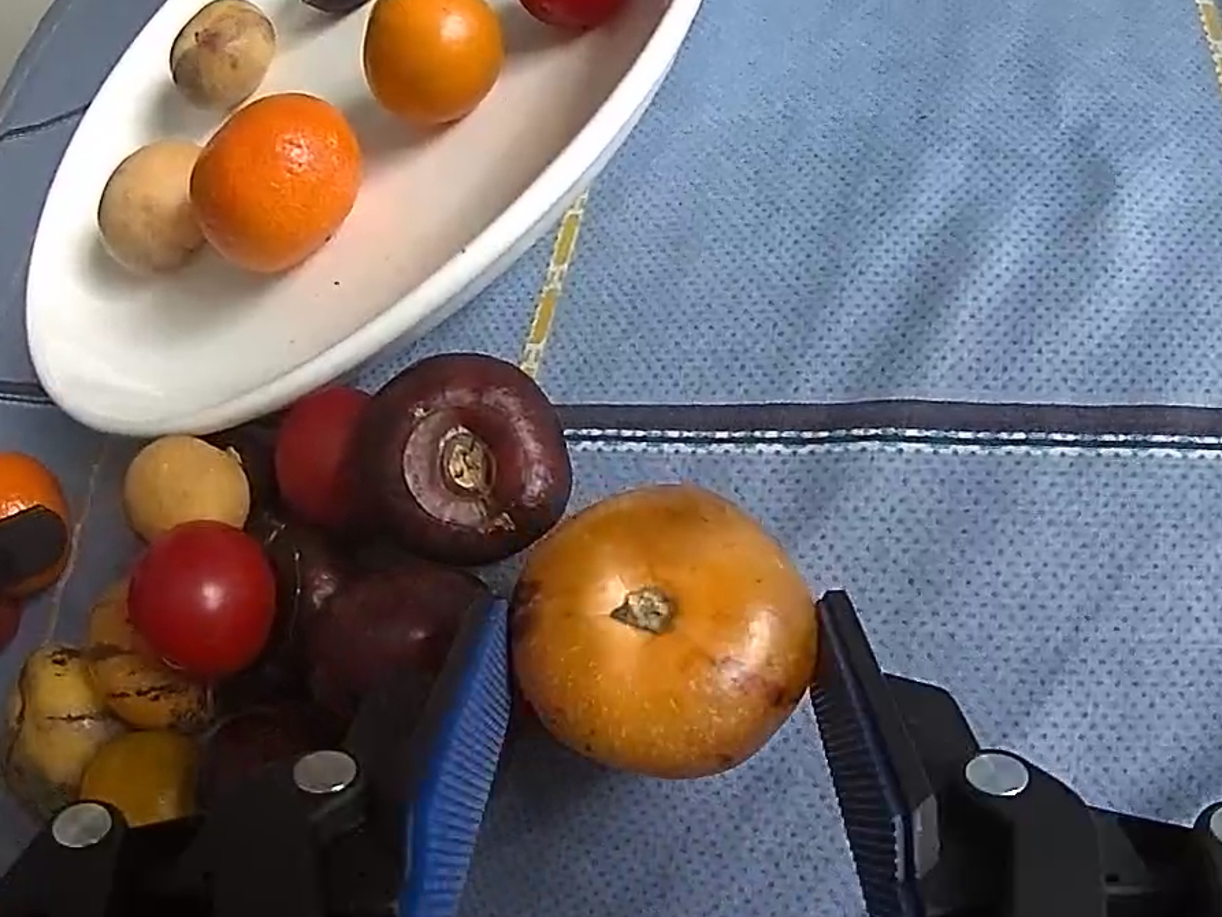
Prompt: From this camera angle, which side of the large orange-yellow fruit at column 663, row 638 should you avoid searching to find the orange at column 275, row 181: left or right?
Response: right

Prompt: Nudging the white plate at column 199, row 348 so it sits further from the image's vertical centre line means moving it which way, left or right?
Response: left

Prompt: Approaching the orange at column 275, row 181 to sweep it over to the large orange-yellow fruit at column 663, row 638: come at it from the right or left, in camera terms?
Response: left

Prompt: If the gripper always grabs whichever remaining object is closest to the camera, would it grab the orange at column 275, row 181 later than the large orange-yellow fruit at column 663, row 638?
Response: yes

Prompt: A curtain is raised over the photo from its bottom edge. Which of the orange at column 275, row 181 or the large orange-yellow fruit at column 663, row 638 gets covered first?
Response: the large orange-yellow fruit

